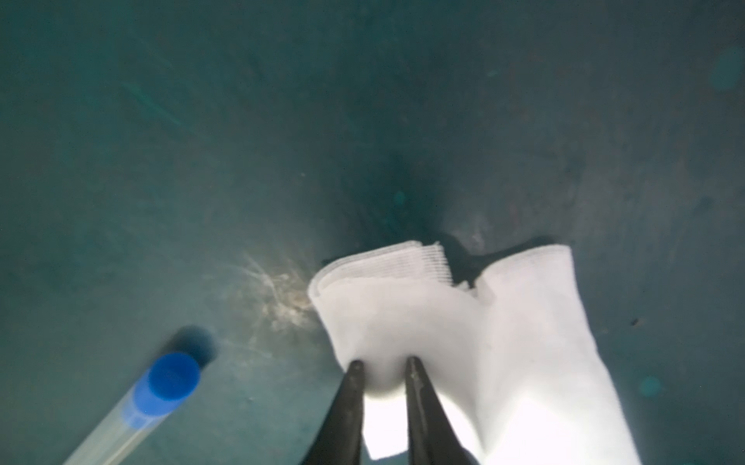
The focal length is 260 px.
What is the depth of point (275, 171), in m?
0.08
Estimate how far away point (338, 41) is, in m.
0.07
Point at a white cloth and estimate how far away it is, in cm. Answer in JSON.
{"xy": [524, 378], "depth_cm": 8.2}
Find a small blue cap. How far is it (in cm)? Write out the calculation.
Position in the image: (169, 381)
Edge pixels: (149, 370), (183, 400)
Size in pixels = sqrt((183 - 149)**2 + (400 - 370)**2) = 45 px
Real size ~ 1.5 cm
Distance from the camera = focal length * real size / size in pixels = 260 * 1.5 / 45 = 8.7 cm
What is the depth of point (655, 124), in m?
0.07
